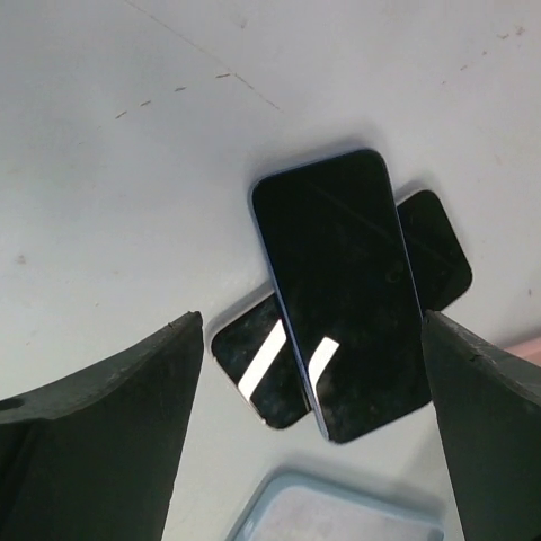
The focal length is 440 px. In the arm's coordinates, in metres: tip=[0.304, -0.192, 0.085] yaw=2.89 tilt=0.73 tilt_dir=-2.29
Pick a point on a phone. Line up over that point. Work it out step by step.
Phone: pixel (342, 293)
Where the gripper would land: (254, 275)
Gap right in the picture ≈ 0.041 m
Gap up in the picture ≈ -0.011 m
Picture right, in the arm's axes = (cos(yaw), sin(yaw)) = (cos(2.89), sin(2.89)) = (-0.969, 0.249)
Picture up, in the arm's axes = (-sin(yaw), cos(yaw)) = (-0.249, -0.969)
Move = gap right · picture right + gap up · picture up = 0.041 · (-0.969, 0.249) + (-0.011) · (-0.249, -0.969) = (-0.037, 0.021) m
New position = tip + move = (0.304, -0.192) + (-0.037, 0.021) = (0.267, -0.171) m
Length of the move = √((-0.037)² + 0.021²) = 0.043 m
Already lined up (within 0.02 m)? 0.043 ≥ 0.02, so no
